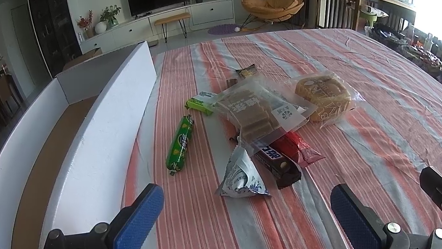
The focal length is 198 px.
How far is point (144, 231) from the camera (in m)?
0.08
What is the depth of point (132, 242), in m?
0.07
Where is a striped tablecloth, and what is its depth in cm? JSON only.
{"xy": [387, 113], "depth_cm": 30.0}
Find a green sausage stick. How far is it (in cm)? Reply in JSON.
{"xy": [180, 144], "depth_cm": 24.6}
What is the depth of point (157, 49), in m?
2.16
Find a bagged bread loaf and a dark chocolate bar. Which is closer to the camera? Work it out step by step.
Bagged bread loaf: pixel (324, 97), depth ≈ 26.7 cm
Dark chocolate bar: pixel (275, 162), depth ≈ 22.0 cm
Comparison: 22.0 < 26.7
Closer: dark chocolate bar
